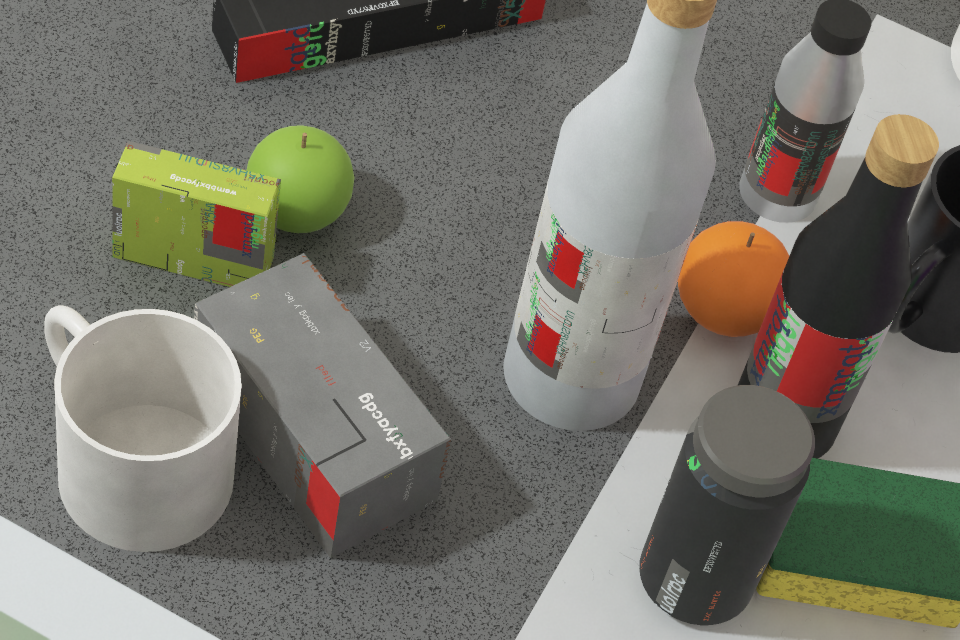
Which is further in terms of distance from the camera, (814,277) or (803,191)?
(803,191)

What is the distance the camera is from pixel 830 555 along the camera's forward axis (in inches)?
43.04

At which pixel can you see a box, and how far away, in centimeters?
(193, 215), 114.4 centimeters

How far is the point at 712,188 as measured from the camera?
1277mm

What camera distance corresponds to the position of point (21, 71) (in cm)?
125.9

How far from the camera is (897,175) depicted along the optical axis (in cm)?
99.8

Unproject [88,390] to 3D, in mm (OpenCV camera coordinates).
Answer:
(-197, 36, 1093)

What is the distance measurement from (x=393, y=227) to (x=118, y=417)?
0.202 m

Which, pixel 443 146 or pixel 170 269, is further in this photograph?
pixel 443 146

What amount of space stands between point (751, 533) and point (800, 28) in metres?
0.455

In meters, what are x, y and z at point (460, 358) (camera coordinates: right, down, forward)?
(-0.011, 0.021, 1.179)

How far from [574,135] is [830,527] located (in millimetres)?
248

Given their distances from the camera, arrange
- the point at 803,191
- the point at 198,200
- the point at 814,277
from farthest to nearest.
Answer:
the point at 803,191 → the point at 198,200 → the point at 814,277

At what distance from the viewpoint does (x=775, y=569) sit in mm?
1089

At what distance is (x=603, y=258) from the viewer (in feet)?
3.427

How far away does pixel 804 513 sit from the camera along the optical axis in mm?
1106

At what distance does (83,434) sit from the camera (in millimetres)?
1020

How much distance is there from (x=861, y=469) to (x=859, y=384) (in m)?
0.045
